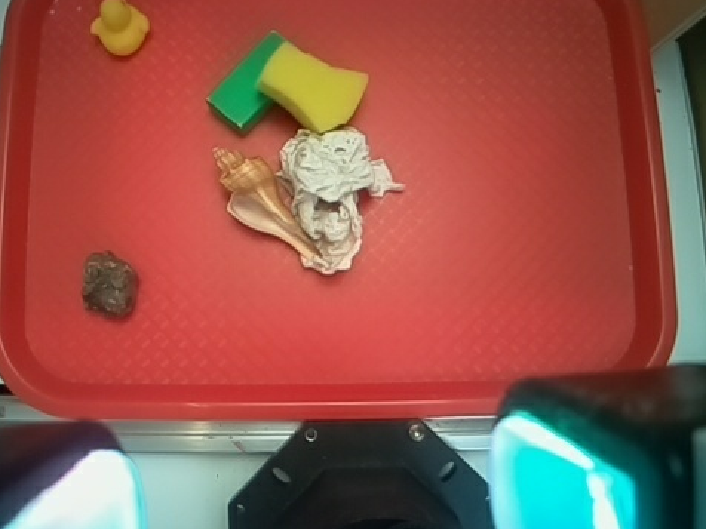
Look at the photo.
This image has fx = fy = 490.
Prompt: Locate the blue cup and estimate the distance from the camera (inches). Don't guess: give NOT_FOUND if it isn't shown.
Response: NOT_FOUND

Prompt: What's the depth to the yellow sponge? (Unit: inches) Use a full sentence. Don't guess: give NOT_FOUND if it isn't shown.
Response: The distance from the camera to the yellow sponge is 10.8 inches.

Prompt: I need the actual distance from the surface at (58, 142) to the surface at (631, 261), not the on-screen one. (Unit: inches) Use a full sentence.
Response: Between the surface at (58, 142) and the surface at (631, 261), the distance is 14.3 inches.

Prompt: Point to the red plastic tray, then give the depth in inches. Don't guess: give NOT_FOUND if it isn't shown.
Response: (494, 317), 11.6 inches

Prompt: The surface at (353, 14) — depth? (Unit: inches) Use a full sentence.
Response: Seen from the camera, the surface at (353, 14) lies at a depth of 12.3 inches.

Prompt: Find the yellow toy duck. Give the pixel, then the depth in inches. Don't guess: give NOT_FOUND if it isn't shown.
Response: (117, 24), 11.2 inches

